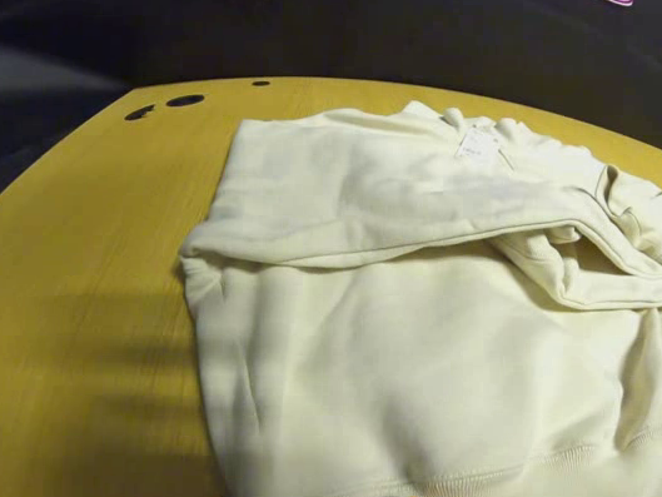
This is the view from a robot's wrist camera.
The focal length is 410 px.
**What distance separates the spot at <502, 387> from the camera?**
0.16 metres

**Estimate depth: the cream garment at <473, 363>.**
0.17 metres

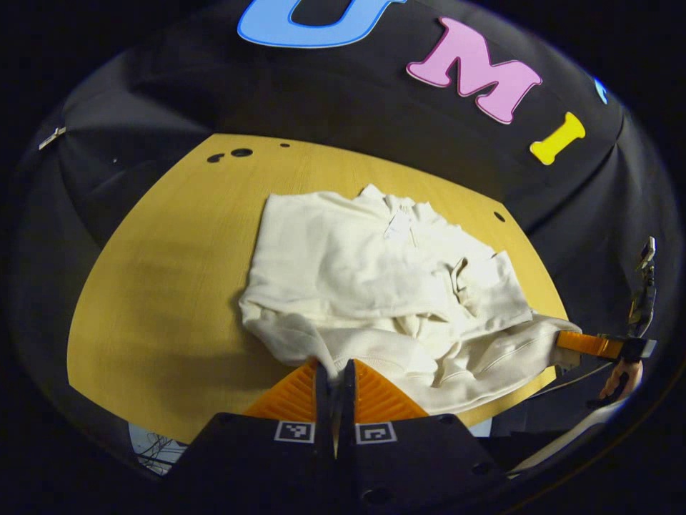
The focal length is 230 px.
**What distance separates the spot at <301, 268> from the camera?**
0.29 metres

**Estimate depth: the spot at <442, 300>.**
0.28 metres

